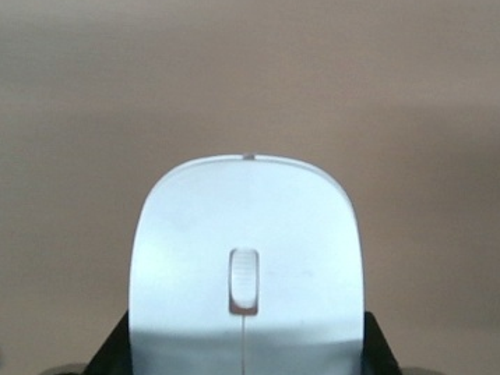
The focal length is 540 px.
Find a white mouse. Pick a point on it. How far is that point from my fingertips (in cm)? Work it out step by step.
Where the fingertips would meet: pixel (249, 353), depth ≈ 16.4 cm
White mouse: pixel (246, 265), depth ≈ 13.5 cm
Forward = object depth - fingertip depth = 13.5 - 16.4 = -2.9 cm
Right of the fingertips ≈ 0.1 cm
Down from the fingertips ≈ -3.3 cm
Total distance = √(forward² + right² + down²) = √((-2.9)² + 0.1² + (-3.3)²) = 4.4 cm
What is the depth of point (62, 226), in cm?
29.5
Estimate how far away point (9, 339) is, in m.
0.321
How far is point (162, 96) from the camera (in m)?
0.268
